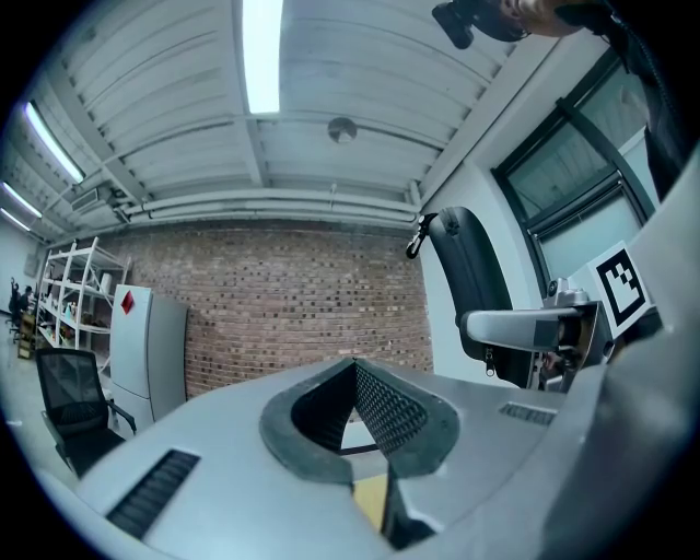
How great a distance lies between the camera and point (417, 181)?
5.547ft

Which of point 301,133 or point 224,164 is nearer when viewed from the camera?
point 301,133

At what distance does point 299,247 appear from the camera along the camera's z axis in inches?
66.27

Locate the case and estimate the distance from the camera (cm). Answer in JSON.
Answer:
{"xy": [467, 273], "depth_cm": 12.9}

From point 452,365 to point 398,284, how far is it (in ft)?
3.30

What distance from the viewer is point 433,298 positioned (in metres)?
1.72

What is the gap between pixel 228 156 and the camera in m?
1.17

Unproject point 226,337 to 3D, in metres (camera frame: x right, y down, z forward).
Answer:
(-1.164, 0.550, 1.275)

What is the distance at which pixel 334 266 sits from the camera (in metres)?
1.71

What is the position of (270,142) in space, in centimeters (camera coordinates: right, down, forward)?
(-73.3, -122.8, 115.0)

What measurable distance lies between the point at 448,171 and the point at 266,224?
197.9 centimetres

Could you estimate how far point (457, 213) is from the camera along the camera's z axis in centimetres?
13.2

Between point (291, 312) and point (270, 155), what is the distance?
153.1cm

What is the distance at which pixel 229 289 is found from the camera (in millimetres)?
1401

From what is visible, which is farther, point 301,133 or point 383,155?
point 383,155

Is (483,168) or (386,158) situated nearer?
(483,168)

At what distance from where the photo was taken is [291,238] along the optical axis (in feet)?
5.56

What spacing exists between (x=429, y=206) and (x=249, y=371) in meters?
2.56
